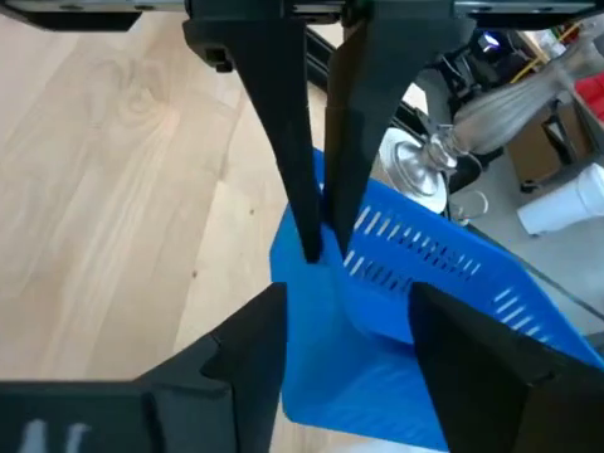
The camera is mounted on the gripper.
Q1. Please report the distance between the fingertips and the blue basket at (x=352, y=388). In millimeters, please.
A1. Distance is 27 mm.

